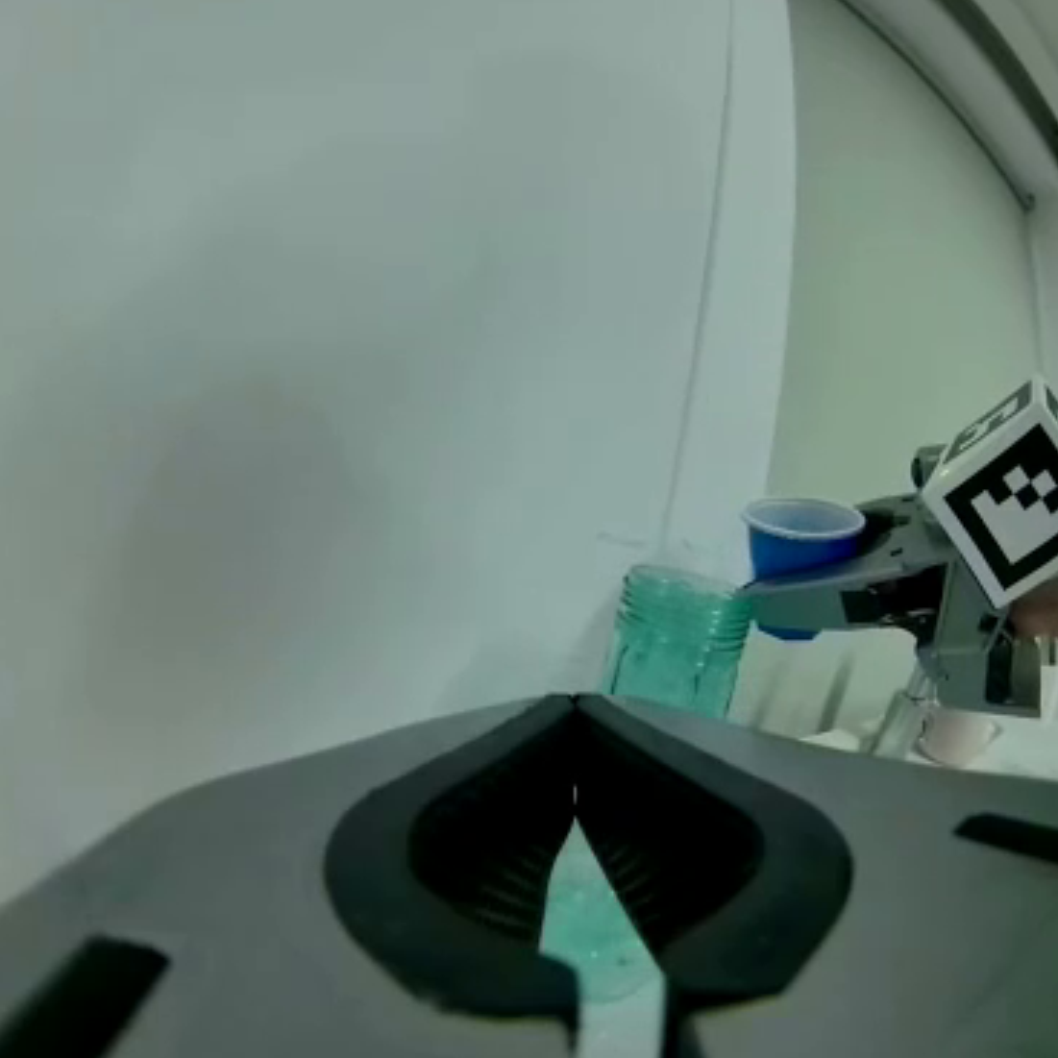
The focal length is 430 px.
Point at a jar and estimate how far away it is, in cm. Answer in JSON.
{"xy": [681, 629], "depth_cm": 17.7}
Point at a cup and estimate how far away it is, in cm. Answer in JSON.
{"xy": [799, 537], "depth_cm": 22.0}
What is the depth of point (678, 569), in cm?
32.9
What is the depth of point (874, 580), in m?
0.183
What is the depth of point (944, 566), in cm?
16.0
